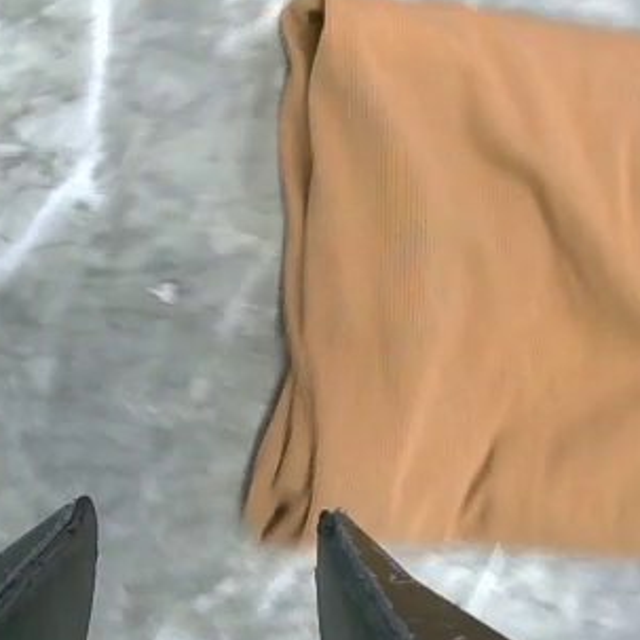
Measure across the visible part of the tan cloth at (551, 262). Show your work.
True span ~ 17.6 cm
Edges: (530, 546), (570, 26)
Span in the image = sqrt((570 - 530)**2 + (546 - 26)**2) = 522 px
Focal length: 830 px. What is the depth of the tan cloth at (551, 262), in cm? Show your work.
Distance = focal length * true span / span in the image = 830 * 17.6 / 522 = 28.0 cm
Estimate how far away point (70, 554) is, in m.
0.125
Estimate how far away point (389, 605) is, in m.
0.098
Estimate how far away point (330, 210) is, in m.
0.268
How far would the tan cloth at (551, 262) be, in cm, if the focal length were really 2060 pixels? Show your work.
Distance = focal length * true span / span in the image = 2060 * 17.6 / 522 = 69.5 cm
